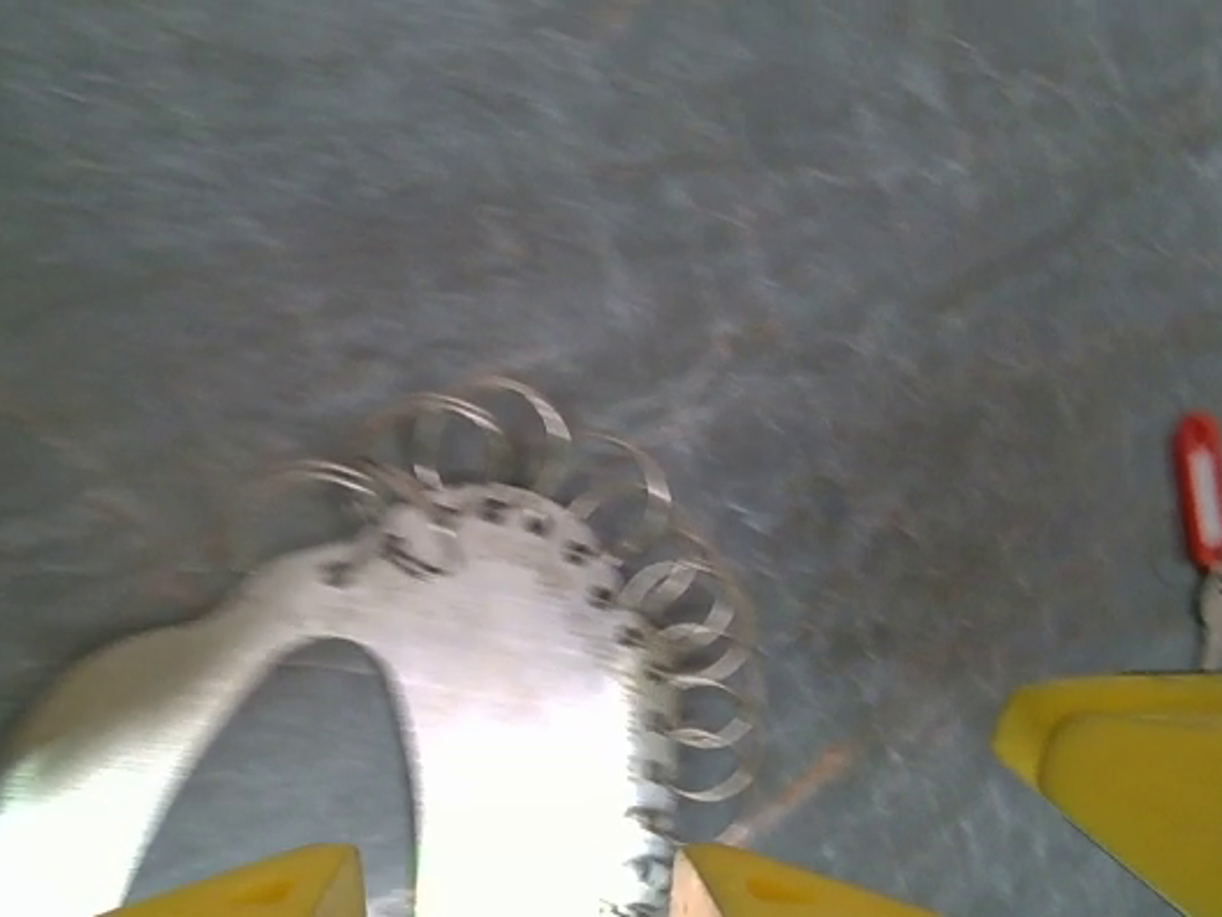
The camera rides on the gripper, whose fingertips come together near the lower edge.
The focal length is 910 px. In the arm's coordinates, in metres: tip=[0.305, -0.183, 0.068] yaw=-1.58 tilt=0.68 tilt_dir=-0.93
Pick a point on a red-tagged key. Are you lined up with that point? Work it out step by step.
Red-tagged key: at (1202, 475)
Going straight down, the gripper lands at: (320, 755)
Error right in the picture ≈ 0.278 m
Error up in the picture ≈ 0.042 m
Picture right, in the arm's axes = (cos(yaw), sin(yaw)) = (cos(-1.58), sin(-1.58)) = (-0.009, -1.000)
Picture up, in the arm's axes = (-sin(yaw), cos(yaw)) = (1.000, -0.009)
Move = error right * picture right + error up * picture up = 0.278 * (-0.009, -1.000) + 0.042 * (1.000, -0.009) = (0.039, -0.278) m
New position = tip + move = (0.305, -0.183) + (0.039, -0.278) = (0.344, -0.461) m
Distance to move = sqrt(0.039^2 + (-0.278)^2) = 0.281 m
Lined up (within 0.02 m)? 0.281 >= 0.02, so no
